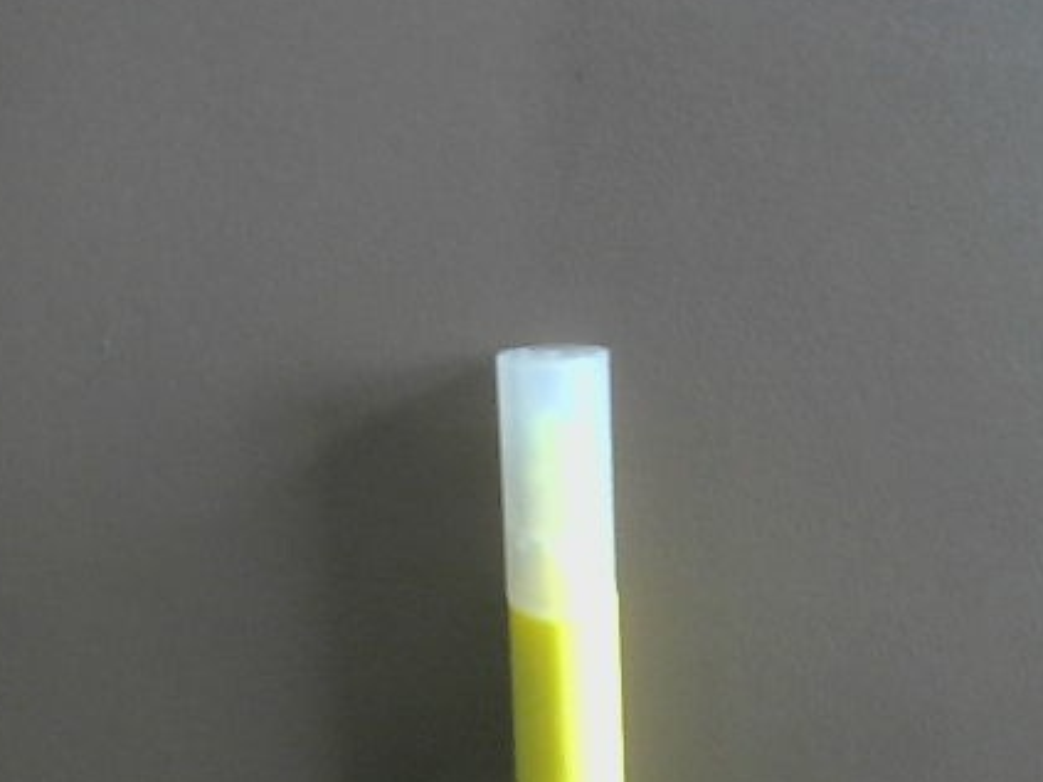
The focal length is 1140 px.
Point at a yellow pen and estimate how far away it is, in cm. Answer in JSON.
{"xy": [553, 391], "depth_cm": 15.5}
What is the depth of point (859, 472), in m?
0.166
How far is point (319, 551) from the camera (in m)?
0.167
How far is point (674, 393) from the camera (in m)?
0.165
